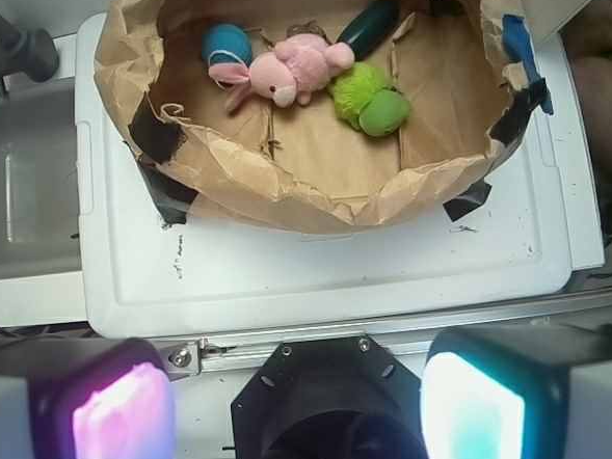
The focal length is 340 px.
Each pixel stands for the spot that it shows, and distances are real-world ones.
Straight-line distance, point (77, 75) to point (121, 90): 20.0 cm.
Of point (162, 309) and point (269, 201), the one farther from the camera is point (162, 309).
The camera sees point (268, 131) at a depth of 28.6 cm.
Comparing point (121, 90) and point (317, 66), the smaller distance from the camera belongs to point (121, 90).
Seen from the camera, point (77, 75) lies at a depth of 31.0 cm.
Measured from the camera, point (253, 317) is 28.6 cm away.
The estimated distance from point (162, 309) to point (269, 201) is 18.0 cm.
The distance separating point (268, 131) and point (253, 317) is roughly 15.7 cm.
